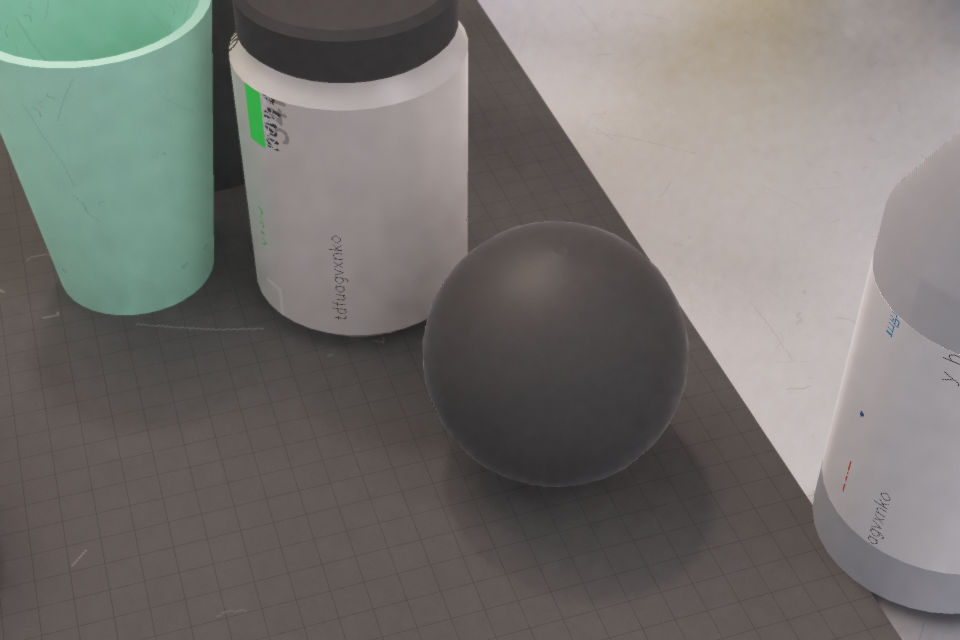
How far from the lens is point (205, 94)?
38.7 cm

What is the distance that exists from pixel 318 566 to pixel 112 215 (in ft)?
0.376

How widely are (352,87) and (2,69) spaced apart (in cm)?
8.8

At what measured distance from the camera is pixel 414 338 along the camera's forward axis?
41.2 cm

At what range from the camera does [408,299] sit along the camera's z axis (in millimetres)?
400

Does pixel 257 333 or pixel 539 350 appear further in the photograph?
pixel 257 333

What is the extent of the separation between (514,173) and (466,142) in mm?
82

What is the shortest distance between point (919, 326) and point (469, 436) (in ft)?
0.354

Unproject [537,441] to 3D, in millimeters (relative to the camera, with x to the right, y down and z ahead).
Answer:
(13, 28, 332)

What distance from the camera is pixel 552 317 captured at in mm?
326

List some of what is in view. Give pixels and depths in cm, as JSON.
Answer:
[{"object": "ball", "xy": [555, 354], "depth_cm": 32.5}]

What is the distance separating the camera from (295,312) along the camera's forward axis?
1.328ft

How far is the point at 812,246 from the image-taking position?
0.448 meters

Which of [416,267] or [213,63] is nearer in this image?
[416,267]

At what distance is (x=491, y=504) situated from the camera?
365 millimetres

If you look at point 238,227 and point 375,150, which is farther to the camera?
point 238,227

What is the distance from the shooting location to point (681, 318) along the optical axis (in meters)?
0.349

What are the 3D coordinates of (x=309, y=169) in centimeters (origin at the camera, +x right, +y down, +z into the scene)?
(-4.4, -3.9, 36.7)
